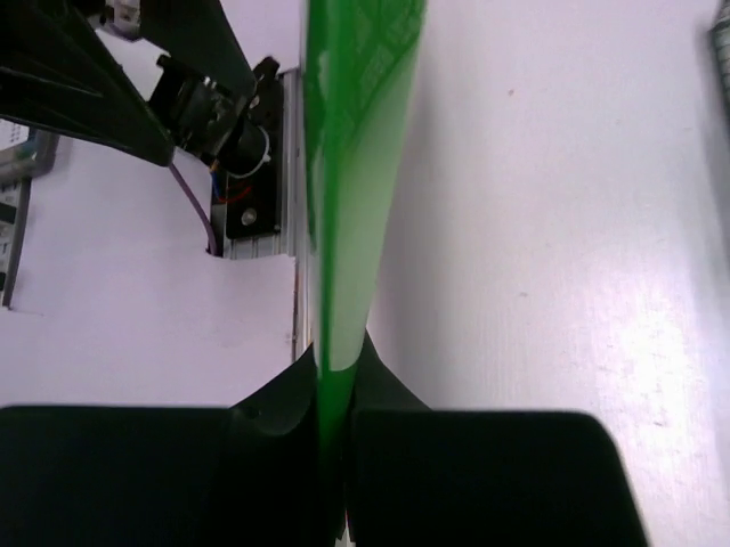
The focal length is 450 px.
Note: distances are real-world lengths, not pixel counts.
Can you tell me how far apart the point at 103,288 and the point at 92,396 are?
5.49 inches

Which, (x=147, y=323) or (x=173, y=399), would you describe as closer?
(x=173, y=399)

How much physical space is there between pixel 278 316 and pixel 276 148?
0.638 feet

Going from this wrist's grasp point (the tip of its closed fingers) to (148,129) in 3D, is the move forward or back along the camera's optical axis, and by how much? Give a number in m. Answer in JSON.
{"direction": "forward", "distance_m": 0.050}

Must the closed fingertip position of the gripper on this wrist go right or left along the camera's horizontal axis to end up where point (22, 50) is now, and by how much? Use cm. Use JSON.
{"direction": "left", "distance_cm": 13.6}

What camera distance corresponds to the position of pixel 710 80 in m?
0.37

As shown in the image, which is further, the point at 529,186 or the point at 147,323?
the point at 147,323

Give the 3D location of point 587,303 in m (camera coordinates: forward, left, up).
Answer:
(0.368, -0.184, -0.019)

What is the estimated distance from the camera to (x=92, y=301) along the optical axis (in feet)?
1.96

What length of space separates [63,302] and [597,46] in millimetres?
716

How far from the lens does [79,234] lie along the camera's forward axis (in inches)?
25.13

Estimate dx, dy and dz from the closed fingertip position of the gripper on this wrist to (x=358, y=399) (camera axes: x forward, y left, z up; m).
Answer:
(-0.066, -0.005, -0.006)

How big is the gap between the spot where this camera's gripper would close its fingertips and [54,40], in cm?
16.6

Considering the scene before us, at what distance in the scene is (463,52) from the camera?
0.46 m

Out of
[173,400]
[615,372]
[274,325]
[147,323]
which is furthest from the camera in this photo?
[147,323]

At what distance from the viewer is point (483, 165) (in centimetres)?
42.6

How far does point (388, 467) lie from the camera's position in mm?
31

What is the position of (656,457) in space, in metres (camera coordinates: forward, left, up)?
(0.329, -0.217, -0.132)

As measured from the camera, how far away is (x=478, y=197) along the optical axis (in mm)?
422

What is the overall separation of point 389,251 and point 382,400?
36.8cm

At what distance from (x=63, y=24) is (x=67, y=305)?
54.9 cm

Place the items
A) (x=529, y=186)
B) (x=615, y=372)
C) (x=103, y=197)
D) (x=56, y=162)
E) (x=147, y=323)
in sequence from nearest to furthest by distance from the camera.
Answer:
(x=615, y=372), (x=529, y=186), (x=147, y=323), (x=103, y=197), (x=56, y=162)

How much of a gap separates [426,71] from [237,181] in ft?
0.80

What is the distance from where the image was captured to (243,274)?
1.656ft

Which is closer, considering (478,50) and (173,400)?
(478,50)

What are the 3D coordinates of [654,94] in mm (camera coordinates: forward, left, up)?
(381, -249, 161)

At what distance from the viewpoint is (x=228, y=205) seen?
1.713 ft
